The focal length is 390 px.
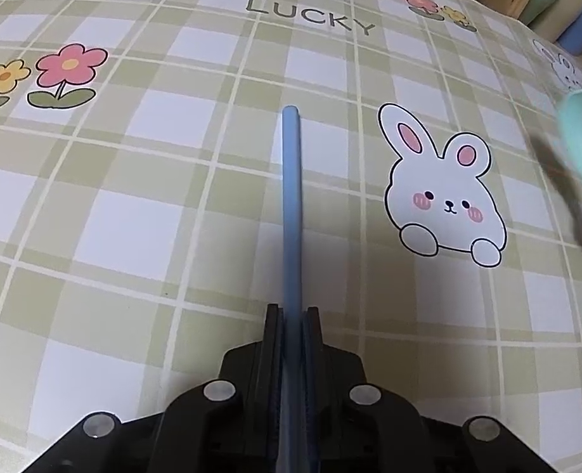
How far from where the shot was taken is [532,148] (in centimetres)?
22.6

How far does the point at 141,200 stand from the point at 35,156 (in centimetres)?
5.6

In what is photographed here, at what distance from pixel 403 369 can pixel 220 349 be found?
6.7 cm

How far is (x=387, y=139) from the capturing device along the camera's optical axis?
0.191m

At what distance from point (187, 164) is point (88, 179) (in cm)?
4.3

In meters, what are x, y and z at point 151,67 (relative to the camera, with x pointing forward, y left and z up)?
(0.180, 0.073, 0.087)

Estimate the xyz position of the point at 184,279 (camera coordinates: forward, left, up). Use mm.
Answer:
(133, 37, -15)

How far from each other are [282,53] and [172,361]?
0.572ft

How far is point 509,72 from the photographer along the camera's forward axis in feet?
0.907

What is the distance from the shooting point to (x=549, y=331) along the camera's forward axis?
15.7 centimetres

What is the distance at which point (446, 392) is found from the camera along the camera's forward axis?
13.3 centimetres

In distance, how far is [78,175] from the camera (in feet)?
0.466

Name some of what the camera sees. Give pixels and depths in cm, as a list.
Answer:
- thin blue chopstick [291, 202]: 15.7 cm

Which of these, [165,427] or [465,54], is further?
[465,54]

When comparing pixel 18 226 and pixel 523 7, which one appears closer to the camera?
pixel 18 226

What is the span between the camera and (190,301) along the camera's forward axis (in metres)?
0.130

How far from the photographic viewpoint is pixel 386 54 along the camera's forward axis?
23.4cm

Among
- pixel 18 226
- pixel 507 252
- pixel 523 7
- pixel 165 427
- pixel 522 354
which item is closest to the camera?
pixel 165 427
